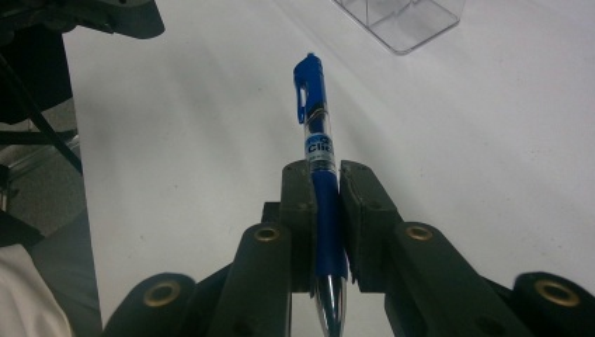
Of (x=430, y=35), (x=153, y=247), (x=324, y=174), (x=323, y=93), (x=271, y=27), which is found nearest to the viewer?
(x=324, y=174)

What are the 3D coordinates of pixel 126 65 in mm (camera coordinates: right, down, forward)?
(-176, -106, 314)

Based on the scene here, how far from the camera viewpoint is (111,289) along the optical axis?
199mm

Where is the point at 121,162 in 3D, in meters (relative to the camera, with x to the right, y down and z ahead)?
(-0.145, -0.005, 0.251)

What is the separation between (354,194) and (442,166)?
12.7cm

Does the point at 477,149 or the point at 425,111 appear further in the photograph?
the point at 425,111

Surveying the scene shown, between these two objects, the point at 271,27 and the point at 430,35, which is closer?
the point at 430,35

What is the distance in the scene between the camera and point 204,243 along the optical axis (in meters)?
0.199

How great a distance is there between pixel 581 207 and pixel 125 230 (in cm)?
27.8

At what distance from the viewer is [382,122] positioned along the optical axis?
0.209 meters

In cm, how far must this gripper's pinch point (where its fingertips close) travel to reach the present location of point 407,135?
11.1

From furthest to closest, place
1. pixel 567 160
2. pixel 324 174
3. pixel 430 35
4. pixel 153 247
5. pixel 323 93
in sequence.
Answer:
pixel 430 35
pixel 153 247
pixel 567 160
pixel 323 93
pixel 324 174

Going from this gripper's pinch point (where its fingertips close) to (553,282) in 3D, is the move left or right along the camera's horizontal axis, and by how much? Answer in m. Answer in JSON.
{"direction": "right", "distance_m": 0.038}

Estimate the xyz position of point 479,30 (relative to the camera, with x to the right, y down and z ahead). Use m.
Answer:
(0.136, -0.103, 0.226)

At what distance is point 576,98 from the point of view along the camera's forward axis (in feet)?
0.602

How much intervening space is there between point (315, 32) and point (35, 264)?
32.8 centimetres

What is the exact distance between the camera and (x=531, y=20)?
0.219m

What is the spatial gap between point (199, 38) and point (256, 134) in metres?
0.144

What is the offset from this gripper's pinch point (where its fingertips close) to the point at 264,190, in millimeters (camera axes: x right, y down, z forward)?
(-31, 8, 94)

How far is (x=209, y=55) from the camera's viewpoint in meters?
0.288

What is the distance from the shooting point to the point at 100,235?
0.727 feet

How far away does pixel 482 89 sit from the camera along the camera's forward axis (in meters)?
0.202

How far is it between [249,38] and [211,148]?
0.120 metres

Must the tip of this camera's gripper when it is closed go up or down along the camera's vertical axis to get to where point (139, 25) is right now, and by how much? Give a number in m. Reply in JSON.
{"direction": "up", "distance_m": 0.072}

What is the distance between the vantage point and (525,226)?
0.519ft

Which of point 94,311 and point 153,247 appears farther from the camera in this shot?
point 94,311

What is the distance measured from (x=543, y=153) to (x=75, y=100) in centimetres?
39.5
